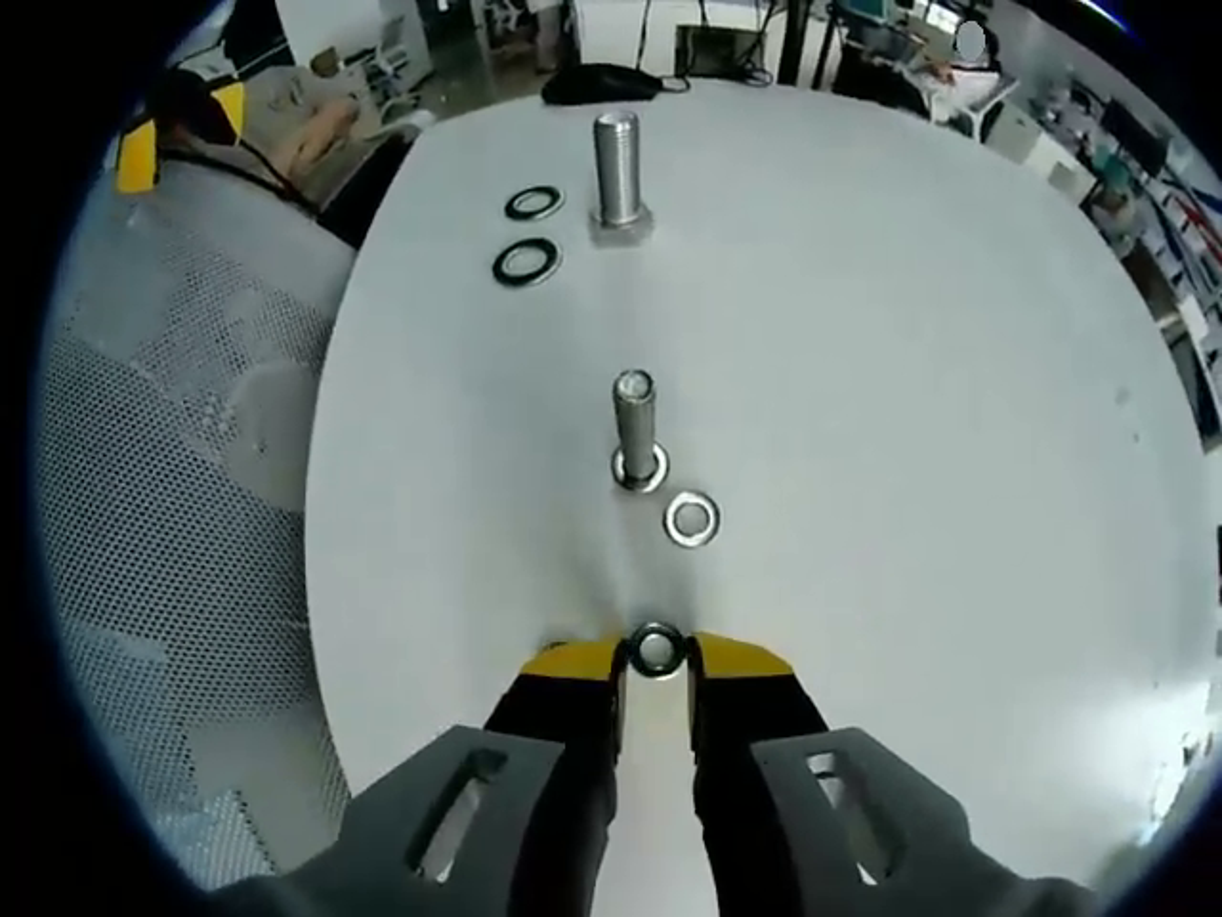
Please tell me the depth of the small silver washer located at [690, 539] as seen from the camera.
The small silver washer located at [690, 539] has a depth from the camera of 5.2in.
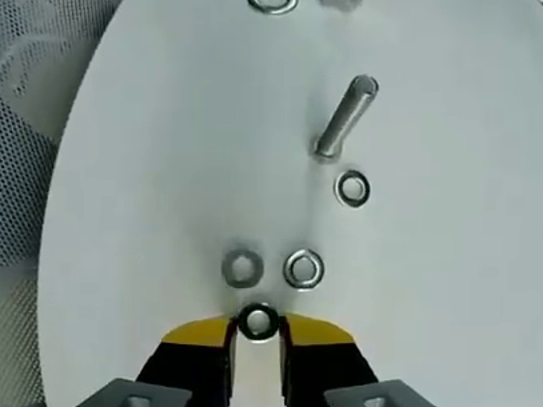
Please tell me the depth of the thick silver bolt located at [363, 88] as seen from the camera.
The thick silver bolt located at [363, 88] has a depth from the camera of 3.2in.
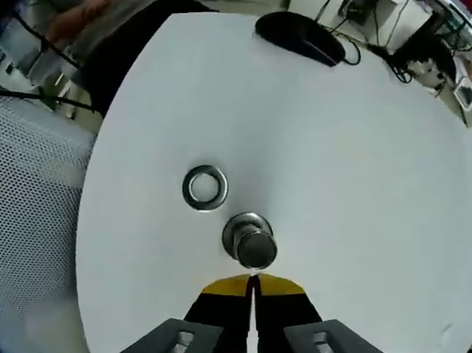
Please tell me the depth of the black mouse located at [289, 30] as seen from the camera.
The black mouse located at [289, 30] has a depth from the camera of 6.2in.
